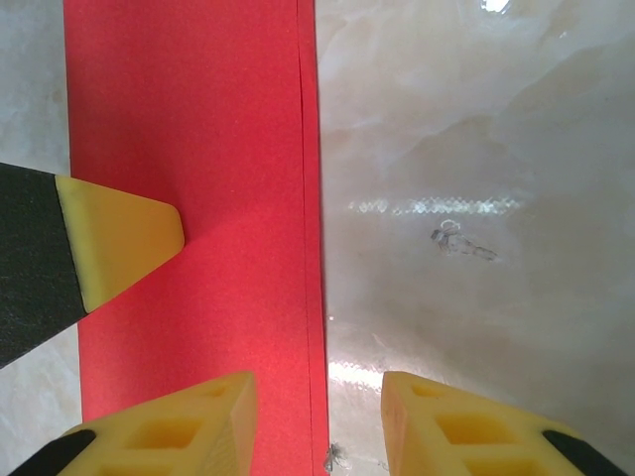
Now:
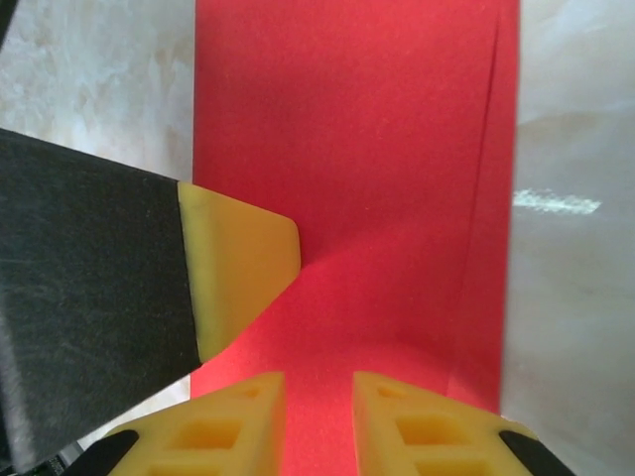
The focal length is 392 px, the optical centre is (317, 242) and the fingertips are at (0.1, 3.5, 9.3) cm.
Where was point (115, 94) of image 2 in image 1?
[19, 129]
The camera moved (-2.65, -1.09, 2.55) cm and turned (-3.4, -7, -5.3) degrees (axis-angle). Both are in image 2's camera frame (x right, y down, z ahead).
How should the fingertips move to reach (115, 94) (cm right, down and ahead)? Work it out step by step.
Match in image 1: (19, 129)
Lens distortion: too large to triangulate
Depth ~ 20.8 cm
Right of the camera ~ -10.9 cm
Down from the camera ~ -8.0 cm
From the fingertips = (right, down, depth) - fingertips = (-10.9, -8.0, 20.8) - (0.1, 3.5, 9.3) = (-11.0, -11.5, 11.5) cm
Is that point where the fingertips would close? no
